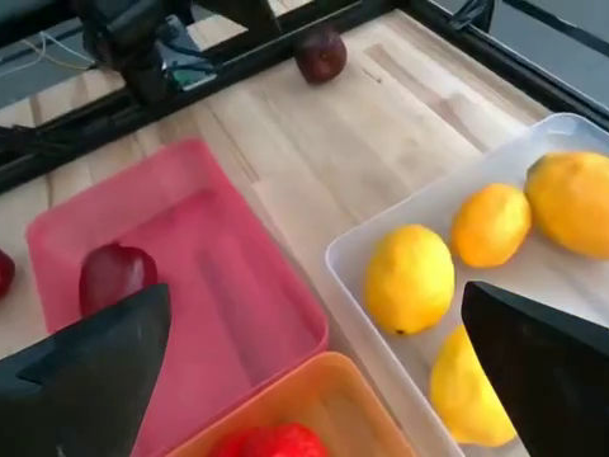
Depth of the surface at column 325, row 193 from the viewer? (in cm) Around 43.1 cm
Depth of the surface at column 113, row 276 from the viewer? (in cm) Around 34.1 cm
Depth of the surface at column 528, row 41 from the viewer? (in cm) Around 183.9 cm
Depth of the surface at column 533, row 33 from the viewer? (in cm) Around 186.3 cm
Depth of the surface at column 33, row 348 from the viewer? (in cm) Around 6.7 cm
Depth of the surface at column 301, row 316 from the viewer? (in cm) Around 36.0 cm
